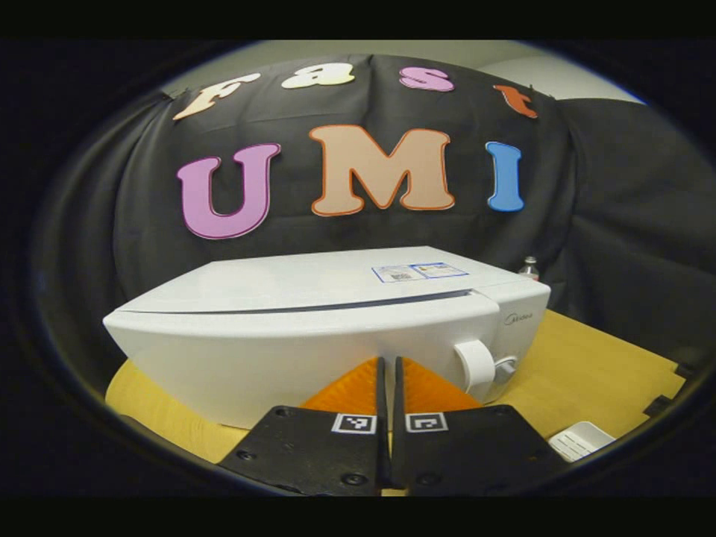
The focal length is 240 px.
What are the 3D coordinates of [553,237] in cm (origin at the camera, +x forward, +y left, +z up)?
(63.0, -68.6, 13.4)

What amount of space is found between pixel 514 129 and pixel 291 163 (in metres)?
0.679

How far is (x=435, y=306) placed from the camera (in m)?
0.154

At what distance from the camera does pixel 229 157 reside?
46.9cm

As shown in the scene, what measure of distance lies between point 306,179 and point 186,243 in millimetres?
375

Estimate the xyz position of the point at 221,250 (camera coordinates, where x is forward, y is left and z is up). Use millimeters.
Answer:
(540, 355, 54)

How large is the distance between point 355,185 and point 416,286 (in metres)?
0.421

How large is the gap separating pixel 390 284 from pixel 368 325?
7.1 centimetres

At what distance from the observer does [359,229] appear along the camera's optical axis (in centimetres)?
57.1

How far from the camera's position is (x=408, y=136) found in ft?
1.652

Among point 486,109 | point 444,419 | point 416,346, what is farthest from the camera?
point 486,109

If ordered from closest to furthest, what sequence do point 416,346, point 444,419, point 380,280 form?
1. point 444,419
2. point 416,346
3. point 380,280

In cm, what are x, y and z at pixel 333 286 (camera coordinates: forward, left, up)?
(20.3, 2.2, -1.8)

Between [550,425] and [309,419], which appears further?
[550,425]

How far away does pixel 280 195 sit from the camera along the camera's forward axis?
1.704ft

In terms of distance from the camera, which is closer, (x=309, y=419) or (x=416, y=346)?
(x=309, y=419)

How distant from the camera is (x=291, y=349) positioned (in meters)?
0.137

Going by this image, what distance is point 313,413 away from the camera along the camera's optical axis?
0.077 meters

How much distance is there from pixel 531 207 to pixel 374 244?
0.530 metres

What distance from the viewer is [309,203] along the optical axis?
0.535 m

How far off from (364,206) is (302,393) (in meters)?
0.490

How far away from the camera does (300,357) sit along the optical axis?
0.457ft
